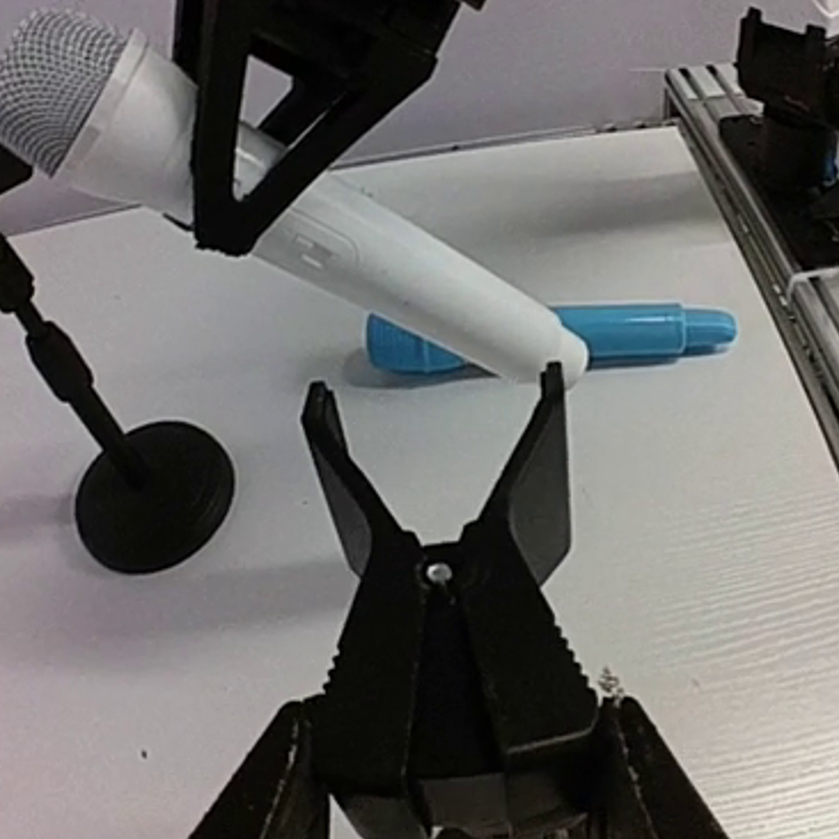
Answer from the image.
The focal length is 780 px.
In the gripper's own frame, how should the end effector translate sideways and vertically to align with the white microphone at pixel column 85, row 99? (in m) 0.096m left, 0.066m up
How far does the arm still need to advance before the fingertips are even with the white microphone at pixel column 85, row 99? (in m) about 0.126m
